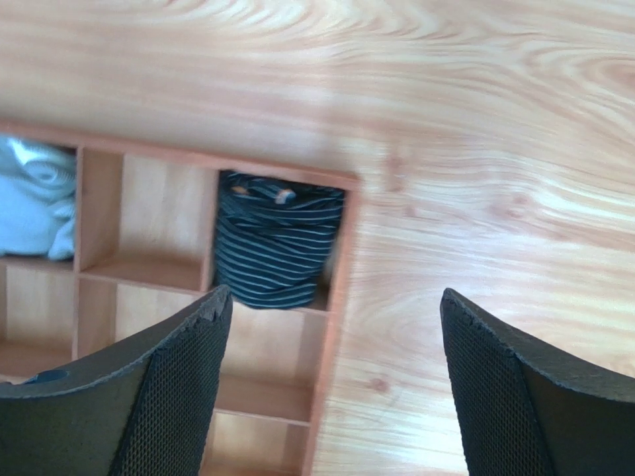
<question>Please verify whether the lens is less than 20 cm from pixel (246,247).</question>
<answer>no</answer>
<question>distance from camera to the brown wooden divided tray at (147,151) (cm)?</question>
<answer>28.0</answer>
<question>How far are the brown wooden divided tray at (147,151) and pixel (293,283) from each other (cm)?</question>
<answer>12.6</answer>
